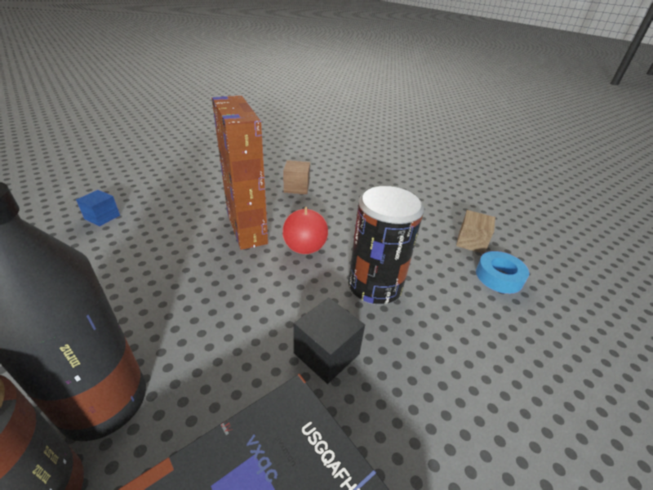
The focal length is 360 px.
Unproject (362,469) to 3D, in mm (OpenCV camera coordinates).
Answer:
(23, 141, 226)

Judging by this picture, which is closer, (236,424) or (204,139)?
(236,424)

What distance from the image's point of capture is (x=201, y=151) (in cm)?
70.4

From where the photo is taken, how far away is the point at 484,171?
0.705 m

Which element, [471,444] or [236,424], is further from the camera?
[471,444]

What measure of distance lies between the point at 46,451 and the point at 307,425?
6.28 inches

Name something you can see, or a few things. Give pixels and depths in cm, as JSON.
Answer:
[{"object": "can", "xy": [384, 243], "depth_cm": 35.5}, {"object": "cube", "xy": [327, 339], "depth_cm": 31.6}, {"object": "block", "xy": [296, 177], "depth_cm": 58.1}, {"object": "box", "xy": [242, 168], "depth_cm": 40.8}]

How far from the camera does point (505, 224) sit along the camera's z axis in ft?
1.846

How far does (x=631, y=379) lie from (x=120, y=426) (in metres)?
0.474

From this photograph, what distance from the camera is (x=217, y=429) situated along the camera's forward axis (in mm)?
240

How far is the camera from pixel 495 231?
545 mm

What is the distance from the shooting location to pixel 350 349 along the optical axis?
1.097ft

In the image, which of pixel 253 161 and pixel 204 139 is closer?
pixel 253 161

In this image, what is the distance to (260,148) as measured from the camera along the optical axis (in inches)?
15.85

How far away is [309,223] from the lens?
445 millimetres

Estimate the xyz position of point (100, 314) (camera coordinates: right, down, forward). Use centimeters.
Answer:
(-15.2, 4.7, 24.2)

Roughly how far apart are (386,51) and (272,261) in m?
1.494

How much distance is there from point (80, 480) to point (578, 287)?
1.795ft
